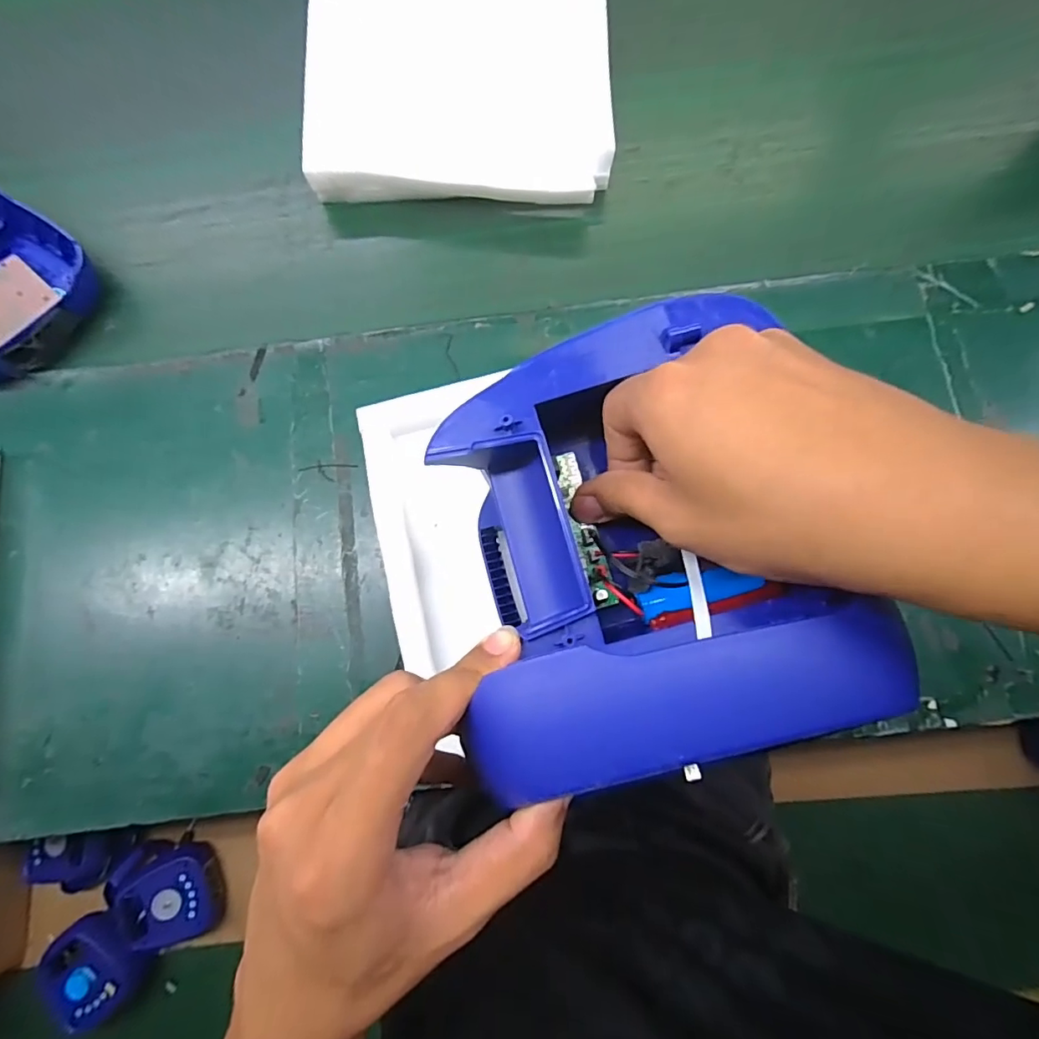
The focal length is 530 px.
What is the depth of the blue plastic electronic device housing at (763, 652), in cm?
22.5
